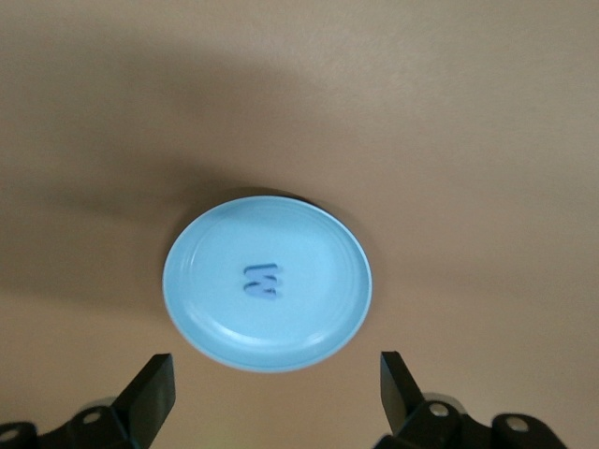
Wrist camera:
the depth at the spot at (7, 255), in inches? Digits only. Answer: 14
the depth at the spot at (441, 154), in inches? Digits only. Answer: 13
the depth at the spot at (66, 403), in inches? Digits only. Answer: 17
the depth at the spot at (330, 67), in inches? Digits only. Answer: 11
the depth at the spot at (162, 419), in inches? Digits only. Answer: 5
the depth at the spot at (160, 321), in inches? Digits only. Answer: 15
